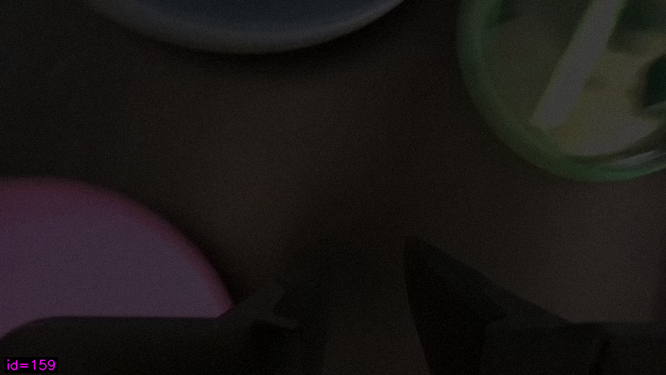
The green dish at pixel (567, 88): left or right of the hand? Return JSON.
{"estimate": "right"}
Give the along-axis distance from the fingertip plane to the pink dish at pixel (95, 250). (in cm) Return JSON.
{"estimate_cm": 5.1}
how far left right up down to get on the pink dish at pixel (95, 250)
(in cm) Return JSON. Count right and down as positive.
{"right_cm": -13.2, "down_cm": 3.0}
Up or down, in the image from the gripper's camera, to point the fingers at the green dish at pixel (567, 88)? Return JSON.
{"estimate": "up"}
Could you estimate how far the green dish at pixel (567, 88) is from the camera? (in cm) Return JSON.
{"estimate_cm": 21.0}
